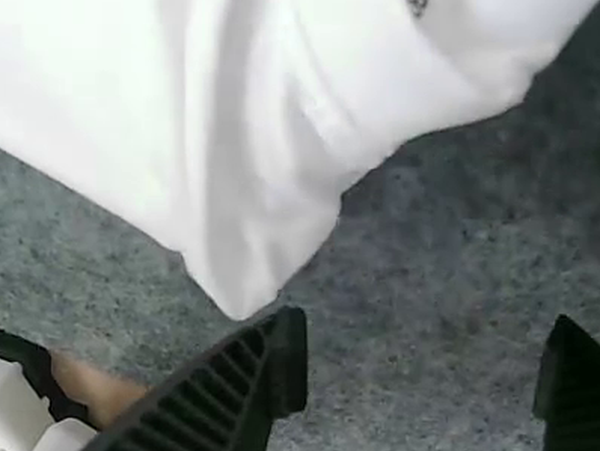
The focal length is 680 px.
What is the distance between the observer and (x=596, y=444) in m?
0.091

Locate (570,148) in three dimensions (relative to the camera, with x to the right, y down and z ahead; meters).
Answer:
(0.050, -0.014, 0.122)

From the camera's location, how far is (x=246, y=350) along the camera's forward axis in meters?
0.118

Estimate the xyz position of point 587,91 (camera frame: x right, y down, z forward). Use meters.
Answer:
(0.050, -0.023, 0.115)

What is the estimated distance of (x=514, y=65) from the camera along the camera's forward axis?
0.333 feet

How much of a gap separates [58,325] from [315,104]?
4.24 inches

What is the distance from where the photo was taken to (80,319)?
18.2 centimetres

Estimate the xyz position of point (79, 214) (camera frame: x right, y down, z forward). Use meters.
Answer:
(-0.051, -0.002, 0.162)

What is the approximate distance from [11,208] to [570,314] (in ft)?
0.427

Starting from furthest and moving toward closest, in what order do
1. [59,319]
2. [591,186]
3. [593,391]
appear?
[59,319] → [591,186] → [593,391]

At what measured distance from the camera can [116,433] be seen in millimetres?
96

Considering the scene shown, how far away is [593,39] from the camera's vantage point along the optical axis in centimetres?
11.0

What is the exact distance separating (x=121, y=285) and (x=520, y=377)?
9.9 cm

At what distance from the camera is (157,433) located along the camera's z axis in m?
0.097

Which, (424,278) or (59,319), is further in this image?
(59,319)

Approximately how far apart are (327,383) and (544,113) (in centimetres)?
9.1

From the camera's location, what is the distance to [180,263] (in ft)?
0.536

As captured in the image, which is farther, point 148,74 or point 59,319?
point 59,319

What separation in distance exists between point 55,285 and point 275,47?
0.096 m

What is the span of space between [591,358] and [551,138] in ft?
0.131

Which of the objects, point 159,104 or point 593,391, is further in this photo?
point 159,104

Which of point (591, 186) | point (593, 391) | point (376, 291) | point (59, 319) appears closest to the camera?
point (593, 391)

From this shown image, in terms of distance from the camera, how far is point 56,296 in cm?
18.0
